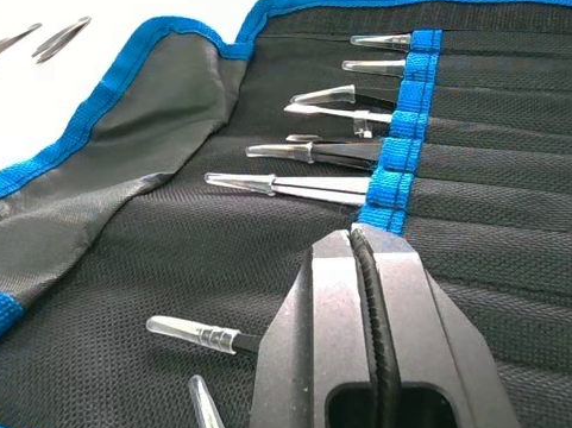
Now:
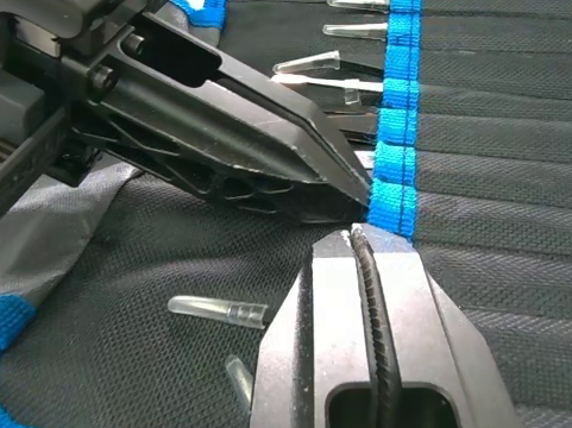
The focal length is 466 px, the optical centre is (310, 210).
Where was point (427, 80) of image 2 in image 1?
[439, 114]
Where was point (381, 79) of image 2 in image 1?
[391, 111]
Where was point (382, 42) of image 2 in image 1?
[399, 78]
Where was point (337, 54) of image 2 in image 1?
[352, 88]
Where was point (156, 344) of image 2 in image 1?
[135, 353]
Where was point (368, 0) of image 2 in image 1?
[389, 39]
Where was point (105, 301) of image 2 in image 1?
[97, 308]
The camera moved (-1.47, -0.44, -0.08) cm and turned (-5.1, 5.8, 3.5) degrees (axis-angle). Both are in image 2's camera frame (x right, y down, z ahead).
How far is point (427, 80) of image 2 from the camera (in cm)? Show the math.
Match in image 1: (439, 114)
Lens distortion: small
Without the rotation = (439, 114) rotated by (5.1, -5.8, -3.5) degrees = (384, 66)
Disparity in x = 384 - 427 = -43 px
Pixels from centre = 384 - 310 = 74 px
Depth = (focal length * move right - pixels from centre * move ahead) / disparity = (466 * (-1.47) - 74 * (-0.08)) / (-43) = (-685.02 - (-5.92)) / (-43) = -679.1 / (-43) = 15.8 cm
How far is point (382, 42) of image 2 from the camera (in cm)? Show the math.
Match in image 1: (399, 78)
Lens distortion: small
Without the rotation = (399, 78) rotated by (5.1, -5.8, -3.5) degrees = (343, 30)
Disparity in x = 343 - 382 = -39 px
Pixels from centre = 343 - 310 = 33 px
Depth = (focal length * move right - pixels from centre * move ahead) / disparity = (466 * (-1.47) - 33 * (-0.08)) / (-39) = (-685.02 - (-2.64)) / (-39) = -682.38 / (-39) = 17.5 cm
